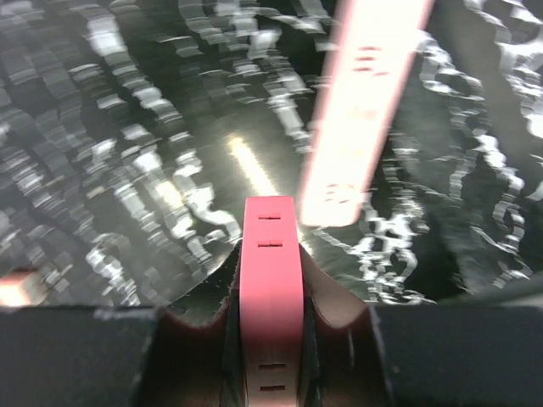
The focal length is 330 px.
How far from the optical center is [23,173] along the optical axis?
0.357m

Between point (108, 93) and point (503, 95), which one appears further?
point (108, 93)

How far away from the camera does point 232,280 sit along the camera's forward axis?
102 millimetres

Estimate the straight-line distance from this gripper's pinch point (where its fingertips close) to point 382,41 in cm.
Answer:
15.6

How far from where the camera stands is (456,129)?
0.250 metres

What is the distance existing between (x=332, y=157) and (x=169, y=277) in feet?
0.790

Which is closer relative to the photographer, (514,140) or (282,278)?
(282,278)

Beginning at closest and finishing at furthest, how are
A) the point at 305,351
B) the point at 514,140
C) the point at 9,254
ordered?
the point at 305,351 < the point at 514,140 < the point at 9,254

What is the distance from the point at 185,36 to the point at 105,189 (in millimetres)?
178

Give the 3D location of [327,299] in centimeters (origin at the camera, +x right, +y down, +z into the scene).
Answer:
(1.3, 2.4, 8.4)

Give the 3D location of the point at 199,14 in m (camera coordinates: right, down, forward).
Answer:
(-0.057, -0.147, 0.251)

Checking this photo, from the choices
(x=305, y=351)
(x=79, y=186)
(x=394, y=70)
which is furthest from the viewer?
(x=79, y=186)

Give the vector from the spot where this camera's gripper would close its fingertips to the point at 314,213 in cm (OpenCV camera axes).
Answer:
(3.4, -1.4, 11.9)

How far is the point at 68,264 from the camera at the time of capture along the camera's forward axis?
1.339 feet

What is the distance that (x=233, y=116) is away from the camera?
28.1 centimetres

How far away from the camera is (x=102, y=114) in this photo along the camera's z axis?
1.003 ft

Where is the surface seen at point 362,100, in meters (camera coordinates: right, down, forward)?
(0.061, -0.074, 0.230)

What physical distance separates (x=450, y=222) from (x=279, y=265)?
23.9 cm

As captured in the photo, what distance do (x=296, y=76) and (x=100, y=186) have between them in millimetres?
231

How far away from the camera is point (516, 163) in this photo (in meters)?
0.252

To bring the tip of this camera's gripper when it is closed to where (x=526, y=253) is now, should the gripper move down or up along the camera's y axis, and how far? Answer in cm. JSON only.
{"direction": "down", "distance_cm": 2.1}

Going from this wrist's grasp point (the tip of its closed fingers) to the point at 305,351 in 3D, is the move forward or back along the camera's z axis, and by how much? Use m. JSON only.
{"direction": "back", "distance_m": 0.057}

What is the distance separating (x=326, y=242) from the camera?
1.047ft

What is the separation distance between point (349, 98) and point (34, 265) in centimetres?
43.5

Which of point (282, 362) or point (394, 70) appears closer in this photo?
point (282, 362)

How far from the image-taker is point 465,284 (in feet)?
1.011

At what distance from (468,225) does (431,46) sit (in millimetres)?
150
